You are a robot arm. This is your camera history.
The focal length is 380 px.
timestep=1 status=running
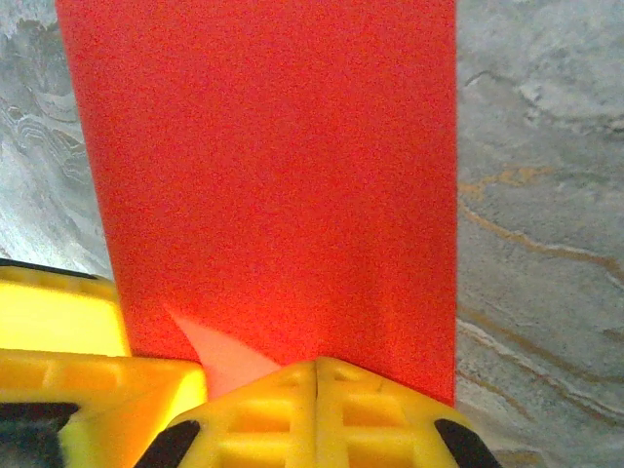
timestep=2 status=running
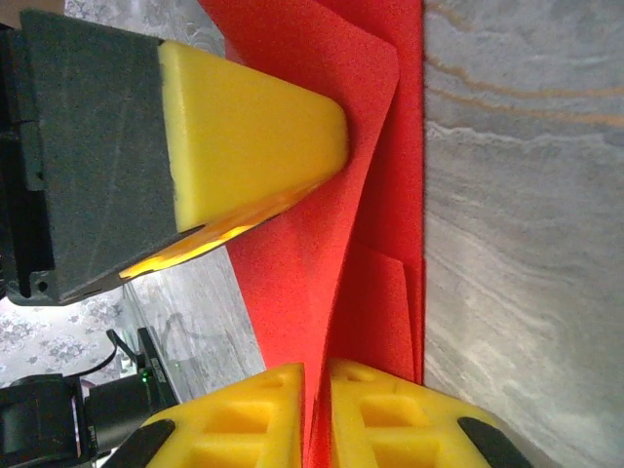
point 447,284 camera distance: 7.1 cm.
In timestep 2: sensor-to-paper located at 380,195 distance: 8.1 cm.
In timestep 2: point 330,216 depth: 9.5 cm.
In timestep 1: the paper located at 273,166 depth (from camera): 8.5 cm.
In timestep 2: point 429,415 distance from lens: 6.7 cm.
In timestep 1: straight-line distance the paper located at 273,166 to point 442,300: 4.5 cm.
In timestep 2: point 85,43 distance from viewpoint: 7.2 cm.
